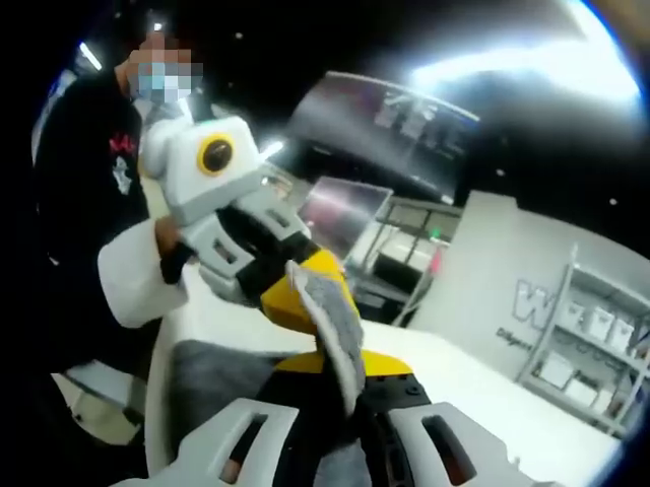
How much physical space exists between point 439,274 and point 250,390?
9.722 feet

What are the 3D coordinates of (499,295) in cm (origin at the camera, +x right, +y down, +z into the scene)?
(196.3, 54.1, 207.3)

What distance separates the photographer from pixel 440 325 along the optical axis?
2.503m

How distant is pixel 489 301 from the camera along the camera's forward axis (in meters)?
2.149

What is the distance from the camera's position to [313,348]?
353 millimetres

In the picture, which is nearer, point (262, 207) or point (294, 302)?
point (294, 302)

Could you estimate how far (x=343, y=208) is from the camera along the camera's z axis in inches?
24.72

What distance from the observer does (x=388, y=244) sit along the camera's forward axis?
14.425 ft

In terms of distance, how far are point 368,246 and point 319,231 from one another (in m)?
4.206

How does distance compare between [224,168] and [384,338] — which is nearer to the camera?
[224,168]

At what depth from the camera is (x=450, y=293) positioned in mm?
2550

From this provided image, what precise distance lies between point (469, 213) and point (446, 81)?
1894mm

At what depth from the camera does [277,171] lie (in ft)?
15.300

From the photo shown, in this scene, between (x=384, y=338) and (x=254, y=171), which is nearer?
(x=254, y=171)

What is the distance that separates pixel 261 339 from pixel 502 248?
9.655 ft

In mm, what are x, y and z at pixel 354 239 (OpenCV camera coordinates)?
(41, -29, 545)

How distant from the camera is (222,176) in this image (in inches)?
4.88
